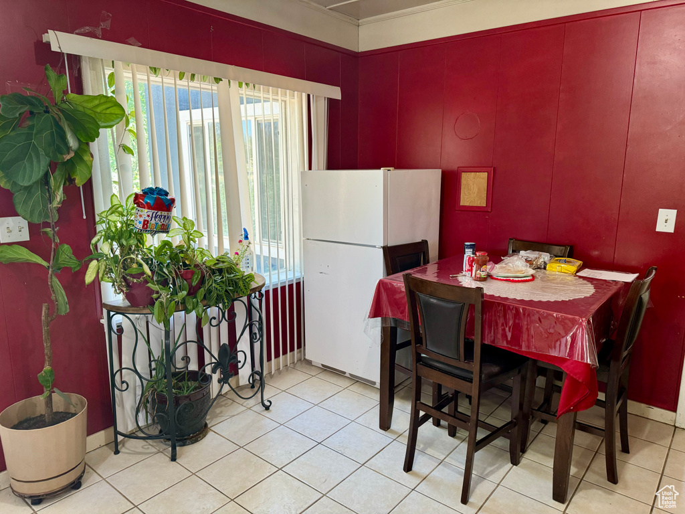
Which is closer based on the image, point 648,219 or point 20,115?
point 20,115

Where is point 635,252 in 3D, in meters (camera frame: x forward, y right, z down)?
(2.74, 1.71, -0.03)

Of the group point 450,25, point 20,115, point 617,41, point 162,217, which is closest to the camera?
point 20,115

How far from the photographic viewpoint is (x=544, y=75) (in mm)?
2920

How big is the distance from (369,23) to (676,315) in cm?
289

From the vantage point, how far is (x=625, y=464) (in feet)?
7.83

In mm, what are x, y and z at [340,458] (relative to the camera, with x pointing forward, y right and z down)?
(2441, -9, 1041)

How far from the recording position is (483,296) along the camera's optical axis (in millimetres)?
2072

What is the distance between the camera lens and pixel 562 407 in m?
1.98

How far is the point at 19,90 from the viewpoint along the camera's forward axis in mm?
2080

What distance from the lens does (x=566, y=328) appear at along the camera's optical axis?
1920 mm

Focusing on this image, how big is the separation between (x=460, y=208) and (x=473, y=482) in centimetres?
183

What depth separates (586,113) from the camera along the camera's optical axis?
2.81m

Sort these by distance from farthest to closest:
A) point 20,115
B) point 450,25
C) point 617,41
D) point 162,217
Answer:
point 450,25, point 617,41, point 162,217, point 20,115

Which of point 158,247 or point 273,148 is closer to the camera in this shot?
point 158,247

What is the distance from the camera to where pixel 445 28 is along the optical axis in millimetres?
3273

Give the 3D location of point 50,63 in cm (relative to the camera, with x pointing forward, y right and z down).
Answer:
(215, -133, -88)

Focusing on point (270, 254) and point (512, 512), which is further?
point (270, 254)

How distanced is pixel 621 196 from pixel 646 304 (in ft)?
2.74

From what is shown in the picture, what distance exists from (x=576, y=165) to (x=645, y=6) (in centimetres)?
89

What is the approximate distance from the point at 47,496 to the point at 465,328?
6.62 ft

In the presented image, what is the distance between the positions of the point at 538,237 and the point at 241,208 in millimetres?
1937

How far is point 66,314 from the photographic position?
2342 millimetres
